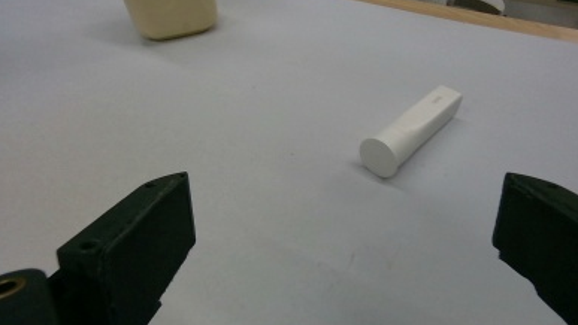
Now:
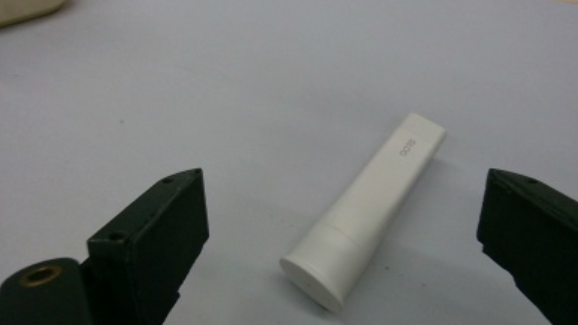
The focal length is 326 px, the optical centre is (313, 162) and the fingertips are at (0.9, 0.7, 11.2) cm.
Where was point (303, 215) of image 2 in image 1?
[372, 129]
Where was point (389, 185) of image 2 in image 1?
[425, 115]
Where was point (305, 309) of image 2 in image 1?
[372, 179]
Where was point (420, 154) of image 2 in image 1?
[445, 103]
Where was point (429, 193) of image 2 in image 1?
[451, 134]
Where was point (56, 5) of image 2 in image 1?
[208, 26]
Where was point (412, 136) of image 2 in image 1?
[440, 95]
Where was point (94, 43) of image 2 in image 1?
[233, 48]
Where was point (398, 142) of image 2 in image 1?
[431, 97]
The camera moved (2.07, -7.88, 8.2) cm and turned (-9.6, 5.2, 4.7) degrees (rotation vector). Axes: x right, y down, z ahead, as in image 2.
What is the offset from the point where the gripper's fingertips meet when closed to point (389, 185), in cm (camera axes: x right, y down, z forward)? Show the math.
In image 1: (425, 115)
Lens distortion: small
Corrected for the turn = (425, 115) rotated by (9.6, -5.2, -4.7) degrees = (390, 51)
Disparity in y = 51 − 185 = -134 px
Pixels from centre = 51 − 162 = -111 px
Depth = (focal length × move down − pixels from centre × move ahead) ÷ disparity = (326 × (-7.88) − (-111) × 8.2) ÷ (-134) = (-2568.88 − (-910.2)) ÷ (-134) = -1658.68 ÷ (-134) = 12.4 cm
Right of the camera = (x − centre x) × depth ÷ focal length = (389 − 313) × 12.4 ÷ 326 = 2.9 cm
Down from the camera = (y − centre y) × depth ÷ focal length = (185 − 162) × 12.4 ÷ 326 = 0.9 cm
Offset = (right, down, depth) − fingertips = (2.9, 0.9, 12.4) − (0.9, 0.7, 11.2) = (2.0, 0.2, 1.2) cm
Would closing now pinch that exact spot? maybe
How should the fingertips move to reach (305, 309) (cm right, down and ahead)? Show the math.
In image 1: (372, 179)
Lens distortion: small
Corrected for the turn = (372, 179) rotated by (9.6, -5.2, -4.7) degrees = (341, 121)
Disparity in y = 121 − 309 = -188 px
Pixels from centre = 121 − 162 = -41 px
Depth = (focal length × move down − pixels from centre × move ahead) ÷ disparity = (326 × (-7.88) − (-41) × 8.2) ÷ (-188) = (-2568.88 − (-336.2)) ÷ (-188) = -2232.68 ÷ (-188) = 11.9 cm
Right of the camera = (x − centre x) × depth ÷ focal length = (305 − 313) × 11.9 ÷ 326 = -0.3 cm
Down from the camera = (y − centre y) × depth ÷ focal length = (309 − 162) × 11.9 ÷ 326 = 5.4 cm
Offset = (right, down, depth) − fingertips = (-0.3, 5.4, 11.9) − (0.9, 0.7, 11.2) = (-1.2, 4.7, 0.7) cm
Would closing now pinch that exact spot? no
